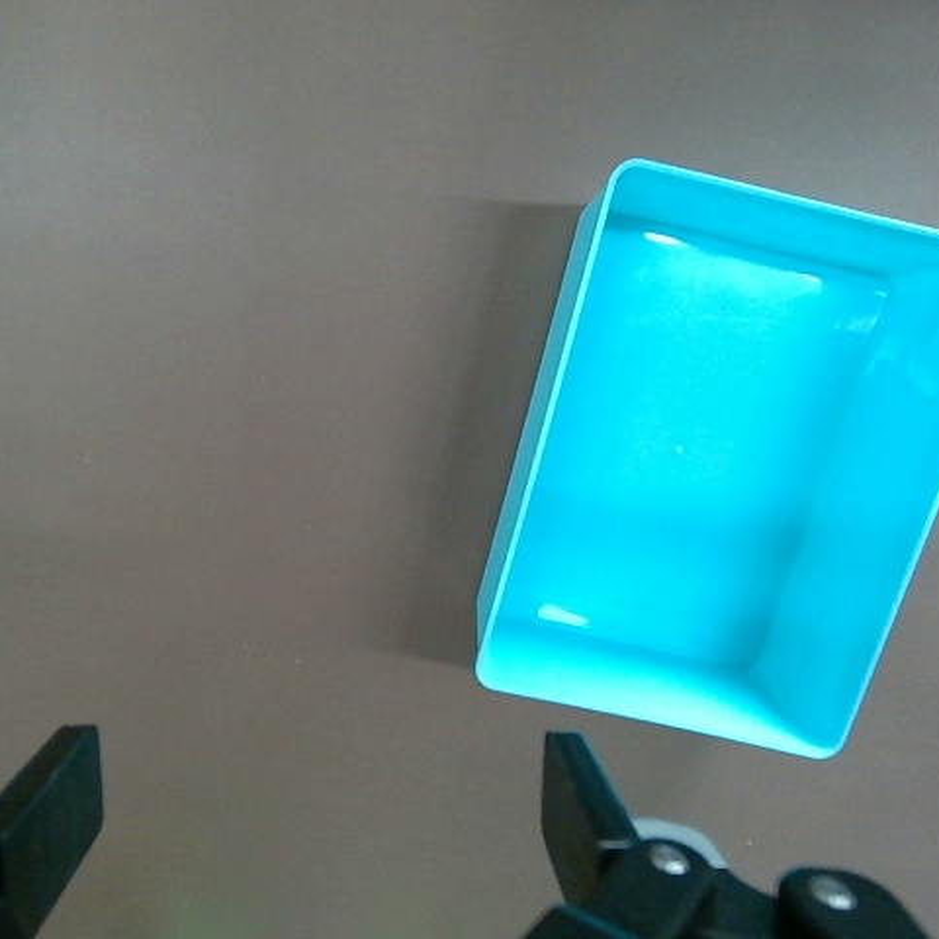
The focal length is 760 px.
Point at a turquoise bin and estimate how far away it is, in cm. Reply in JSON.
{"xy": [767, 370], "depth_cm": 52.6}
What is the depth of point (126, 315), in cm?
52.6
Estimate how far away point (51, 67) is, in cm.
49.2
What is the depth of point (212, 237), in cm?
51.3
